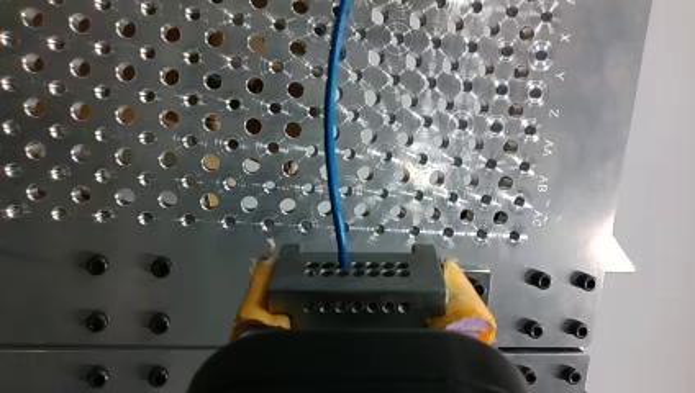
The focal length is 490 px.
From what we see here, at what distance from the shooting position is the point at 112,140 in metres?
0.24

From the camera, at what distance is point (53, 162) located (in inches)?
9.34

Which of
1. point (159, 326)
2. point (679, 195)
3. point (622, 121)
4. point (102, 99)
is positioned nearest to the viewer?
point (102, 99)

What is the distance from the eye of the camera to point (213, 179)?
0.822 ft

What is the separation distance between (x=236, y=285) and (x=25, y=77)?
14.0 cm

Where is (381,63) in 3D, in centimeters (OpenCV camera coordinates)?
(1.6, -7.6, 25.4)

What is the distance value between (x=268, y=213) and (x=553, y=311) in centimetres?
18.0

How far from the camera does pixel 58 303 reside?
24.9 cm

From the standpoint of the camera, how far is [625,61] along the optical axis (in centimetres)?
27.6

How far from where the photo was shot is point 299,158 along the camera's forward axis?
256 millimetres

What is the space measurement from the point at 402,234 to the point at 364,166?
0.145ft

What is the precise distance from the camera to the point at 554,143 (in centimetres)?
27.8

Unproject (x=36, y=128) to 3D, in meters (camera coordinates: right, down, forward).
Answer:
(-0.147, -0.039, 0.233)

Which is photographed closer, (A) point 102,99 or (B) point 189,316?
(A) point 102,99

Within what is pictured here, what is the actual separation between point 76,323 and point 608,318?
1.073 feet

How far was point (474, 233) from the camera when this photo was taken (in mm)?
280

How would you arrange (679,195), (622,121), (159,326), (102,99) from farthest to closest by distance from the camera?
1. (679,195)
2. (622,121)
3. (159,326)
4. (102,99)

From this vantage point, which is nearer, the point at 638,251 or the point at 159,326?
the point at 159,326

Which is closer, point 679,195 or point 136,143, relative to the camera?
point 136,143

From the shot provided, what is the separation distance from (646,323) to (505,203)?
15.9 cm

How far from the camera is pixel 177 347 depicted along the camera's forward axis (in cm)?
26.4

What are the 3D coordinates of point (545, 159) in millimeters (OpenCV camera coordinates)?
(110, -29, 279)

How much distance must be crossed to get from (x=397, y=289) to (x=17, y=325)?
0.749ft
